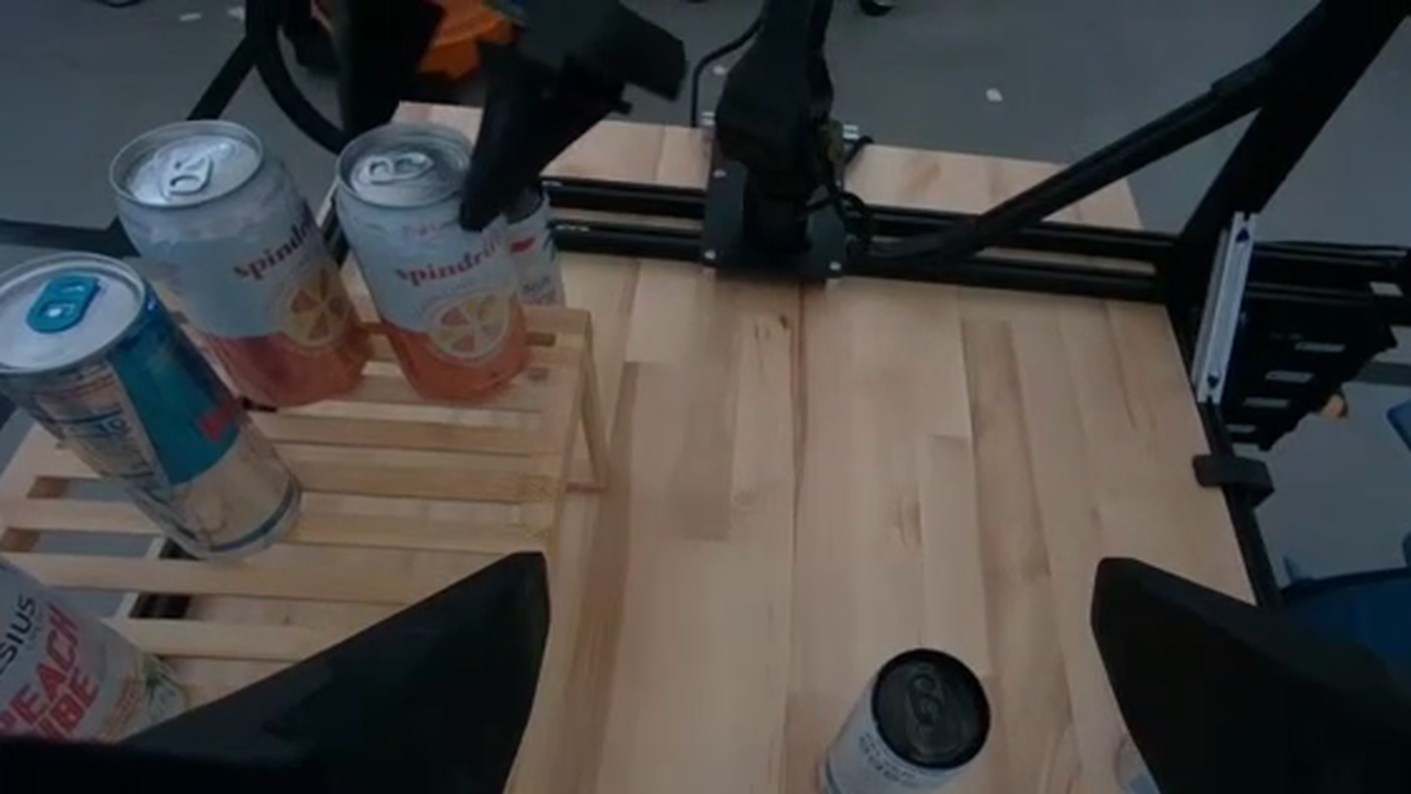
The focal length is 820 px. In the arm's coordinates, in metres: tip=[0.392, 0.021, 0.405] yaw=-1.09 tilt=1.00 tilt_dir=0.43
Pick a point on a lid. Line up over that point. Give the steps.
Lid: pixel (187, 162)
Where the gripper would land: below the image
Offset right in the image ≈ -0.231 m
Offset up in the image ≈ 0.232 m
Image right, in the arm's axes = (cos(yaw), sin(yaw)) = (cos(-1.09), sin(-1.09)) = (0.462, -0.887)
Image up, in the arm's axes = (-sin(yaw), cos(yaw)) = (0.887, 0.462)
Move = offset right * image right + offset up * image up = -0.231 * (0.462, -0.887) + 0.232 * (0.887, 0.462) = (0.099, 0.312) m
Goal = tip + move = (0.392, 0.021) + (0.099, 0.312) = (0.491, 0.333) m
Length of the move = sqrt(0.099^2 + 0.312^2) = 0.327 m
Already lined up (within 0.02 m)? 0.327 >= 0.02, so no
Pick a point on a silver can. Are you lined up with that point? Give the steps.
Silver can: pixel (910, 739)
Where the gripper would land: below the image
Offset right in the image ≈ 0.067 m
Offset up in the image ≈ 0.066 m
Image right, in the arm's axes = (cos(yaw), sin(yaw)) = (cos(-1.09), sin(-1.09)) = (0.462, -0.887)
Image up, in the arm's axes = (-sin(yaw), cos(yaw)) = (0.887, 0.462)
Move = offset right * image right + offset up * image up = 0.067 * (0.462, -0.887) + 0.066 * (0.887, 0.462) = (0.089, -0.029) m
Goal = tip + move = (0.392, 0.021) + (0.089, -0.029) = (0.481, -0.008) m
Length of the move = sqrt(0.089^2 + (-0.029)^2) = 0.094 m
Lined up (within 0.02 m)? 0.094 >= 0.02, so no
